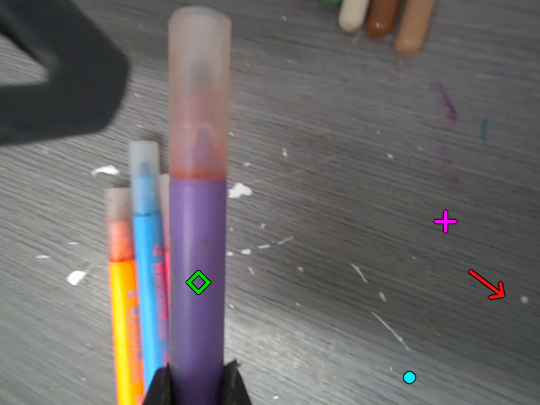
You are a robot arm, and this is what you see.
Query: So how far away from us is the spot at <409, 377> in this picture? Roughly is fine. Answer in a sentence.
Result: Seen from the camera, the spot at <409, 377> lies at a depth of 159 mm.
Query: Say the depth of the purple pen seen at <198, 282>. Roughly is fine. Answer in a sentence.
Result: The depth of the purple pen seen at <198, 282> is 76 mm.
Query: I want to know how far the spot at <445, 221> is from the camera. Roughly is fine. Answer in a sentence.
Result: The z-distance from the camera to the spot at <445, 221> is 157 mm.
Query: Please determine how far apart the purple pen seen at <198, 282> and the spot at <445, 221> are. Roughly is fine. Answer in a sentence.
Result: The distance separating the purple pen seen at <198, 282> and the spot at <445, 221> is roughly 121 mm.
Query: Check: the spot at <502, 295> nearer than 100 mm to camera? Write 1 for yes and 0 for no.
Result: 0
